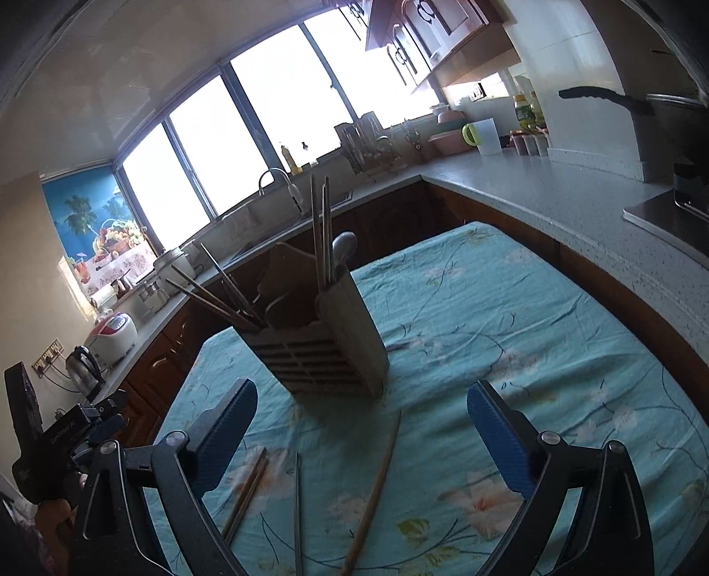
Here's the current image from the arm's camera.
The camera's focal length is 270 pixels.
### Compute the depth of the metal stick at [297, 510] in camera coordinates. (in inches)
8.1 inches

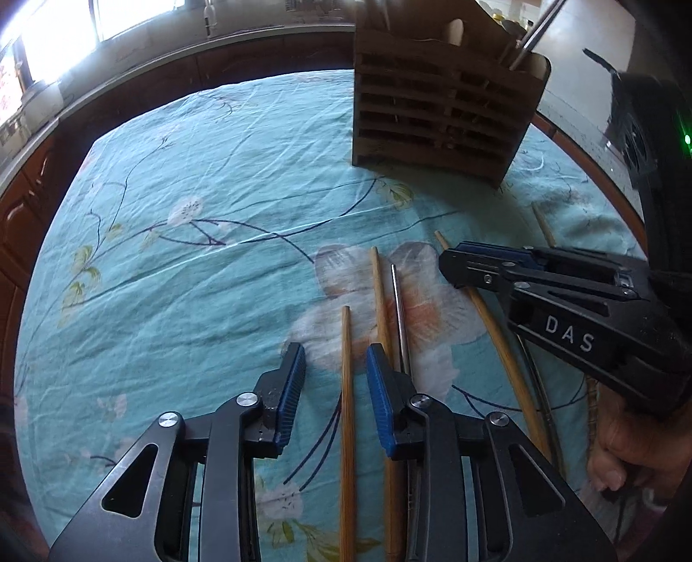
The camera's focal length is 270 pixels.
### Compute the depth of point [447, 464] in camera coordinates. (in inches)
1.9 inches

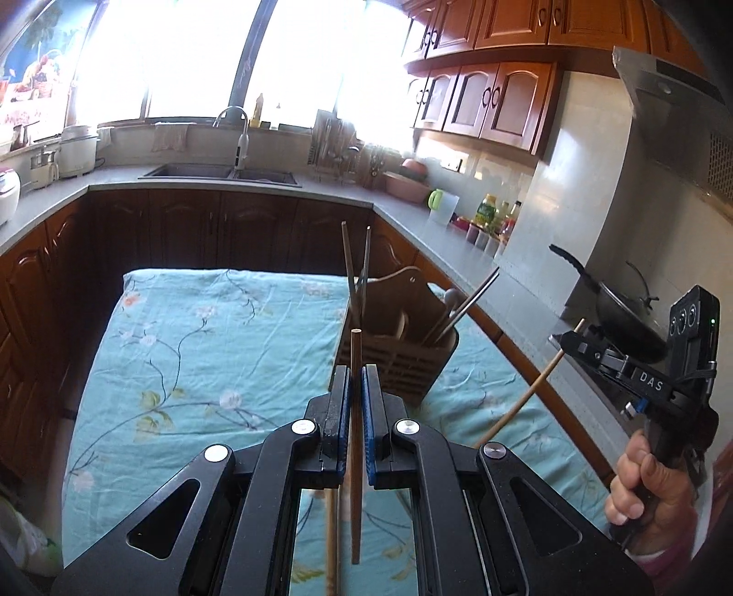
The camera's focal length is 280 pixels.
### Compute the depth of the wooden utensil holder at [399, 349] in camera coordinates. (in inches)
13.6 inches

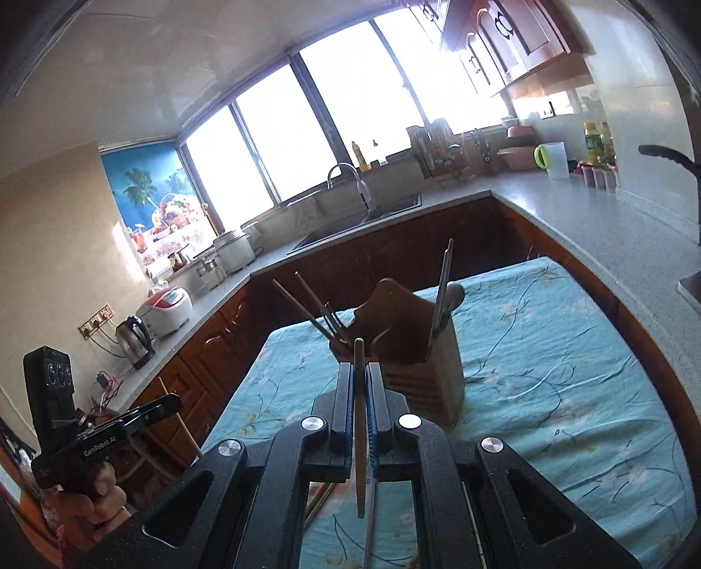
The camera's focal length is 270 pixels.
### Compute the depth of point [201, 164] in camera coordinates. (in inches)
77.9 inches

